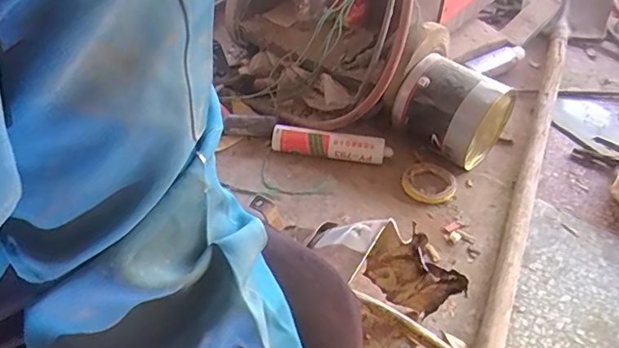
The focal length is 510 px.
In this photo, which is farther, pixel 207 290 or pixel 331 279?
pixel 331 279

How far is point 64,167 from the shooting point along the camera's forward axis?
0.211m

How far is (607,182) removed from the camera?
936mm

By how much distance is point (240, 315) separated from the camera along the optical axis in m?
0.256

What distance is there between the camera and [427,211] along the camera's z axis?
87.1 centimetres

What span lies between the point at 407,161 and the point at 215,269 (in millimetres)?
740

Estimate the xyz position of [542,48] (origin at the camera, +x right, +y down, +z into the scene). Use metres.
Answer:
(0.618, -0.332, 1.362)

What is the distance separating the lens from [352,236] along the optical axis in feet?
2.109

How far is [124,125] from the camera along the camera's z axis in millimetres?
215

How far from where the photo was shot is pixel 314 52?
3.392 ft

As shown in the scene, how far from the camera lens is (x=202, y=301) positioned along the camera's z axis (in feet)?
0.821

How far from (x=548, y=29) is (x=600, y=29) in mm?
155

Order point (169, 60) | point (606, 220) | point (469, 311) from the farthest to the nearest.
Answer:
point (606, 220) > point (469, 311) > point (169, 60)

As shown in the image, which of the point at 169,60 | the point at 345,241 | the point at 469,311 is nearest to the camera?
the point at 169,60

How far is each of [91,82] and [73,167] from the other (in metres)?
0.037

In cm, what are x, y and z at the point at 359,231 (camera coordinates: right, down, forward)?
(6.3, 7.2, 64.5)

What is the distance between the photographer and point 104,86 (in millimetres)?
205

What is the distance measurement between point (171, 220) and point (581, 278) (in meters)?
0.731

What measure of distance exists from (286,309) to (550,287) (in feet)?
1.966

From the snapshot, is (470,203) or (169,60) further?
(470,203)

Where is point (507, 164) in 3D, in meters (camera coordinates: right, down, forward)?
(0.377, -0.018, 0.979)

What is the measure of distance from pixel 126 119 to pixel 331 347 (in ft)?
0.700
